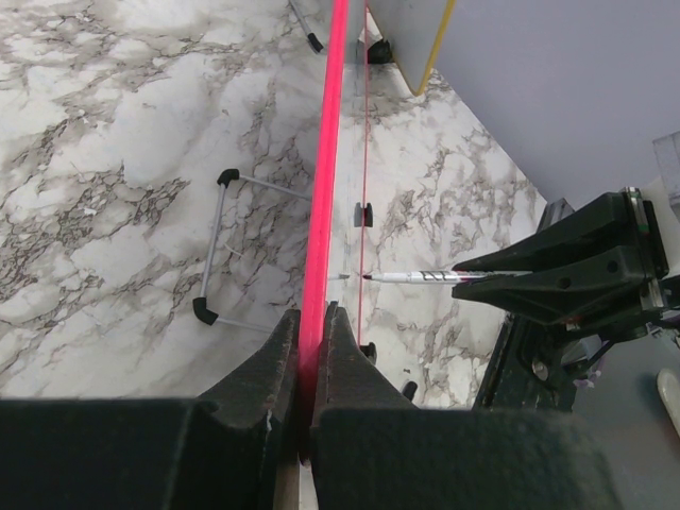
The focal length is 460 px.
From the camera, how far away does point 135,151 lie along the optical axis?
1.303ft

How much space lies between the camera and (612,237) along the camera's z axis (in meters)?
0.29

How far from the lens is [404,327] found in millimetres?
501

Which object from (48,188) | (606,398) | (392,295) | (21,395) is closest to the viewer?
(21,395)

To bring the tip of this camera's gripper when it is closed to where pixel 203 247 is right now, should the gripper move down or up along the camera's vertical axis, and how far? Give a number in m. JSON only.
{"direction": "up", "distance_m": 0.027}

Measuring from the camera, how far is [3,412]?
0.110 feet

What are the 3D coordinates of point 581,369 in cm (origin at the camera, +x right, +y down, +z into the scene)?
(34.1, 16.1, 64.5)

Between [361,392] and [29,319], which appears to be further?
[29,319]

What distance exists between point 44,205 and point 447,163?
1.761 ft

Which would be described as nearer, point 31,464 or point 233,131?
point 31,464

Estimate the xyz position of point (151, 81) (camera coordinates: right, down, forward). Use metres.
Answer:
(-0.181, -0.166, 0.437)

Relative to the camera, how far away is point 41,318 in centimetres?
30.6

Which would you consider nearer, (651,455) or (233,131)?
(233,131)

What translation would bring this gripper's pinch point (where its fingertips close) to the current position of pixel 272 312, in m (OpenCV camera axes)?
(-0.051, 0.031, 0.260)

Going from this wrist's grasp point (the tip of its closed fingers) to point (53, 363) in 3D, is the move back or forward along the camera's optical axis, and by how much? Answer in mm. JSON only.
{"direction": "forward", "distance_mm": 150}

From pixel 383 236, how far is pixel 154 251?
0.27 metres

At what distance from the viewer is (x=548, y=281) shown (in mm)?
305

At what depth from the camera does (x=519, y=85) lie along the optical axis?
0.79 meters

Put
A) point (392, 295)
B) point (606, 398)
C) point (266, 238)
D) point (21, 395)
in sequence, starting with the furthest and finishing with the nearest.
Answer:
point (606, 398) → point (392, 295) → point (266, 238) → point (21, 395)

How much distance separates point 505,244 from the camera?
696 millimetres

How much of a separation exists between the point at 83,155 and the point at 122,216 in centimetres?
6.0

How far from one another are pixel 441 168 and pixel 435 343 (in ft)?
0.92

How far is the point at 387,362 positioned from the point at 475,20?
61.1 cm

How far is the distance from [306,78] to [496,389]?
444 millimetres

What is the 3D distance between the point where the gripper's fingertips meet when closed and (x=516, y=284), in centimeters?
21.5

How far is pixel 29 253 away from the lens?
1.040 feet

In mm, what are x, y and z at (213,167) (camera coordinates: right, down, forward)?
(-121, -84, 439)
